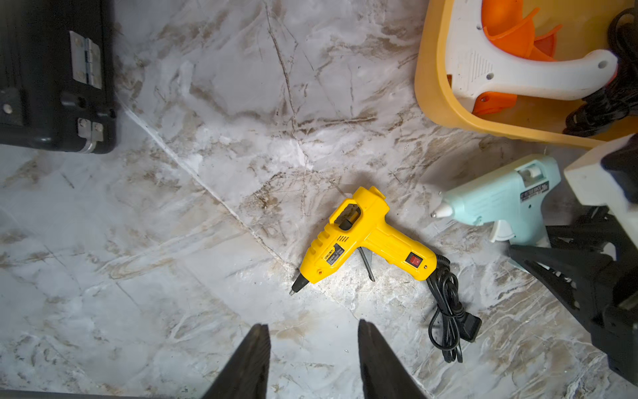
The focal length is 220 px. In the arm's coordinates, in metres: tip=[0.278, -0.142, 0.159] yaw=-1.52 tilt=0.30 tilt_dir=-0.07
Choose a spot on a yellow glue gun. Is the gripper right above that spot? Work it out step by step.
Yellow glue gun: at (365, 238)
Going straight down, the gripper lands at: (309, 233)
Error right in the image ≈ 0.053 m
Error up in the image ≈ 0.001 m
Image right, in the arm's axes = (cos(yaw), sin(yaw)) = (cos(-1.52), sin(-1.52)) = (0.051, -0.999)
Image up, in the arm's axes = (-sin(yaw), cos(yaw)) = (0.999, 0.051)
Move = error right × image right + error up × image up = 0.053 × (0.051, -0.999) + 0.001 × (0.999, 0.051) = (0.004, -0.053) m
Target = tip + move = (0.278, -0.142) + (0.004, -0.053) = (0.282, -0.195) m
Distance to move = √(0.004² + (-0.053)²) = 0.053 m
Lined up (within 0.02 m)? 0.053 ≥ 0.02, so no
